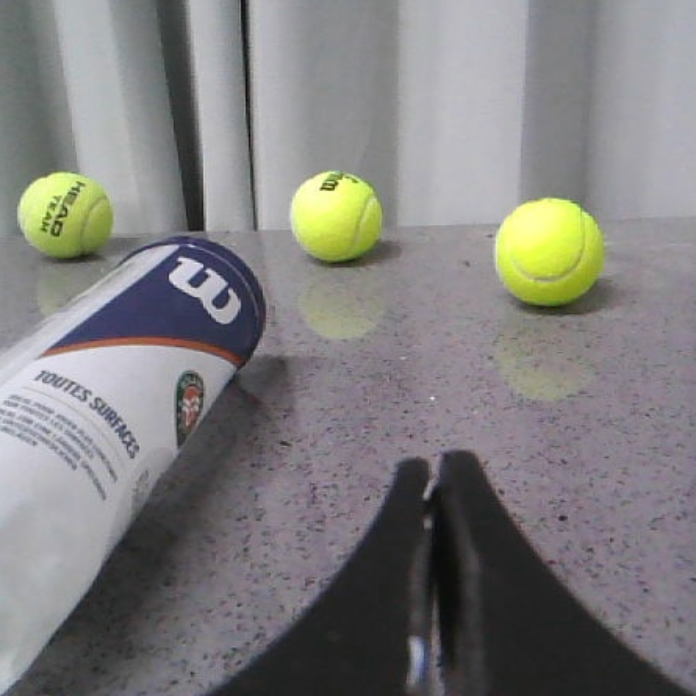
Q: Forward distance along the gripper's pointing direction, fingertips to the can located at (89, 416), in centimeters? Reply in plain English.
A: Projected onto the approach axis, the distance from the fingertips to the can located at (89, 416) comes to 11.3 centimeters.
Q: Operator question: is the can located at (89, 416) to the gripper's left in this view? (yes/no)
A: Yes
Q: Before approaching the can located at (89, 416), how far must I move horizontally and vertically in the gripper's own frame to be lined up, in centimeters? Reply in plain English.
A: The in-plane displacement from the gripper axis to the can located at (89, 416) amounts to 11.1 centimeters to the left and 4.6 centimeters down.
